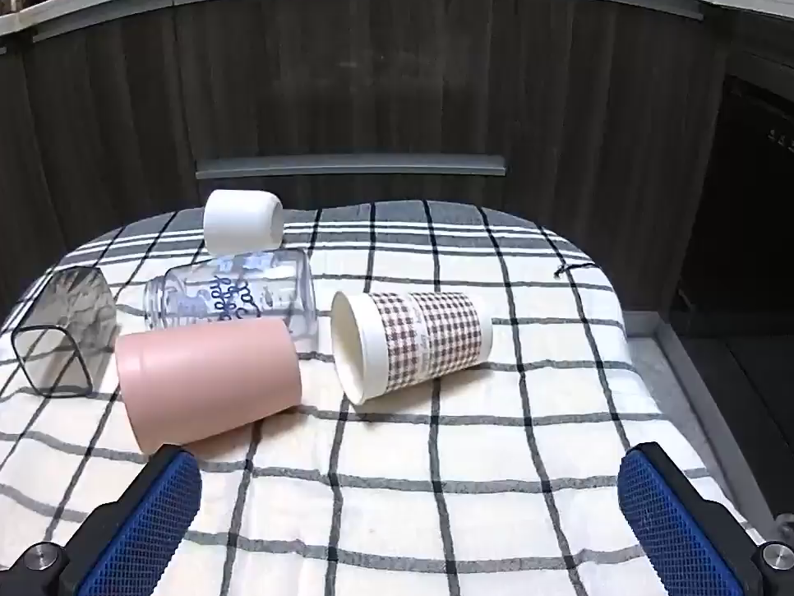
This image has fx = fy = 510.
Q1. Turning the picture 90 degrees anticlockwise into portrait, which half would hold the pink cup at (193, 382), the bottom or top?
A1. Bottom.

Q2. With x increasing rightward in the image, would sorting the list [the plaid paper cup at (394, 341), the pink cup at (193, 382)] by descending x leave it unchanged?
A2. Yes.

